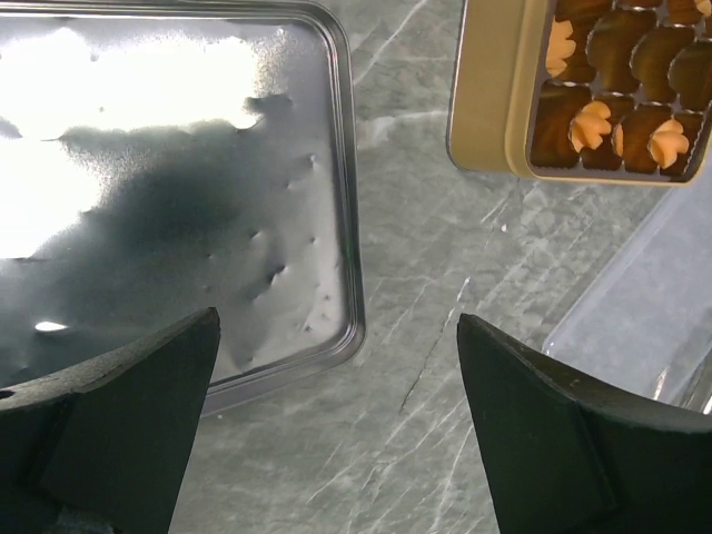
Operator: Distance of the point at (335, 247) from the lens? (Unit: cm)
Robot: Looks like 24.3 cm.
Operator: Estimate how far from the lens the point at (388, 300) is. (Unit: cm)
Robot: Estimated at 27.2 cm.
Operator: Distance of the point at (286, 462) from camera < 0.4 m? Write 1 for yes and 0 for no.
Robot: 1
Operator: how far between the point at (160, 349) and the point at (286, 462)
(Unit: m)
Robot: I'd say 0.193 m.
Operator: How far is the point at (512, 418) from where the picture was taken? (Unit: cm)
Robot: Roughly 9.7 cm.
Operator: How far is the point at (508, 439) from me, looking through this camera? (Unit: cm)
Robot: I'd say 9.9 cm.
